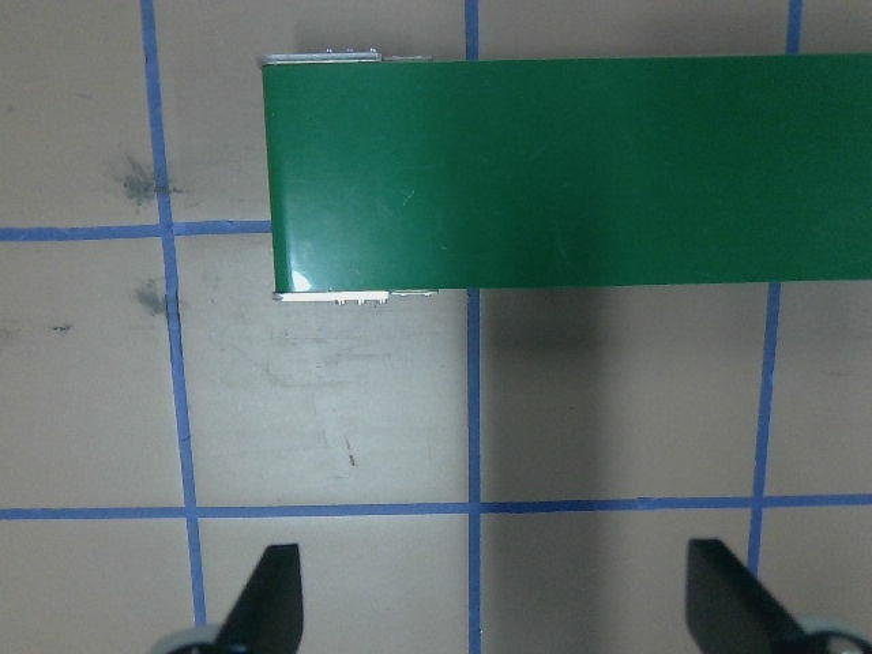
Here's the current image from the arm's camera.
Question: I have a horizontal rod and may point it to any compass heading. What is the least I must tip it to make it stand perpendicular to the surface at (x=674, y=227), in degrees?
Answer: 87

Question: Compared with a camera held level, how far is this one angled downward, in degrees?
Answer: 80

